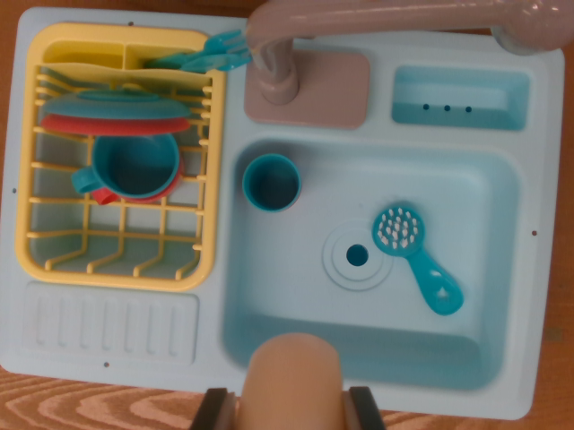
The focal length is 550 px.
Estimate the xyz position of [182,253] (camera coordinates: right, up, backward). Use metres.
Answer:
(-0.089, -0.027, -0.452)

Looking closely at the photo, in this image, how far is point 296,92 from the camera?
14.32 inches

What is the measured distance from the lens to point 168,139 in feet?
1.291

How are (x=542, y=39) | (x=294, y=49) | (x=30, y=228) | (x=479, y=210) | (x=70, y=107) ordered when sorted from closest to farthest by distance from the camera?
(x=542, y=39) → (x=70, y=107) → (x=294, y=49) → (x=30, y=228) → (x=479, y=210)

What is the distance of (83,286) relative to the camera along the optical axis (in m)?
0.398

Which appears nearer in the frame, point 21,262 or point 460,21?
point 460,21

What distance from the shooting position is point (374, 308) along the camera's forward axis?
45.2 cm

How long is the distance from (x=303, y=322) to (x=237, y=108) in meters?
0.184

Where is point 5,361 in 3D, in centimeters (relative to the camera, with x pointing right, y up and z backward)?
(-21.1, -10.5, -41.0)

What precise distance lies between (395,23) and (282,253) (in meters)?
0.267

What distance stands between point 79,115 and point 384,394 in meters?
0.284

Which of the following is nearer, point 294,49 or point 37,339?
point 294,49

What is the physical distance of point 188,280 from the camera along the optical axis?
15.34 inches

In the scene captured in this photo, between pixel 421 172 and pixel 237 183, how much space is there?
0.154 meters

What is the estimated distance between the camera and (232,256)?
41.2cm

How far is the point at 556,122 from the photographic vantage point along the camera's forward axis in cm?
38.0

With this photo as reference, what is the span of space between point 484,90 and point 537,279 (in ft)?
0.475

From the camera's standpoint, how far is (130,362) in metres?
0.405

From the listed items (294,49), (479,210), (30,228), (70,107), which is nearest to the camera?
(70,107)

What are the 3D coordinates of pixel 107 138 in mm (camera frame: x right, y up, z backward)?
(-132, 59, -397)

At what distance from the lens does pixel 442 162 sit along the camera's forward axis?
0.430m

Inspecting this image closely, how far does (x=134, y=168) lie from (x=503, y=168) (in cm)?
27.4

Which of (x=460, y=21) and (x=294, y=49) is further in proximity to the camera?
(x=294, y=49)
